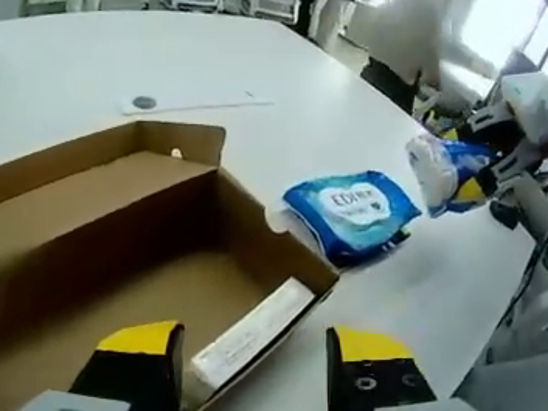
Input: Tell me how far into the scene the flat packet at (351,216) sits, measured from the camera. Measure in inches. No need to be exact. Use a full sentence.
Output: In this image, the depth of the flat packet at (351,216) is roughly 15 in.
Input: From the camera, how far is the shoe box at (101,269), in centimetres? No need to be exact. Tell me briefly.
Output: The shoe box at (101,269) sits 26 cm from the camera.
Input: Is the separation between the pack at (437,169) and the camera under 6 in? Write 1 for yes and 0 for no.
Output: 0
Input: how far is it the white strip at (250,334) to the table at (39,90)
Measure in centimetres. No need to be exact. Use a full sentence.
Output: The vector from the white strip at (250,334) to the table at (39,90) has a length of 52 cm.
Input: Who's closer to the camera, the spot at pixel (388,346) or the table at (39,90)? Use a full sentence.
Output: In this photo, of the spot at pixel (388,346) and the table at (39,90), the one closer to the camera is the spot at pixel (388,346).
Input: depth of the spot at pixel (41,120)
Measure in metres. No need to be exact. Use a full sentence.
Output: The spot at pixel (41,120) has a depth from the camera of 0.39 m.
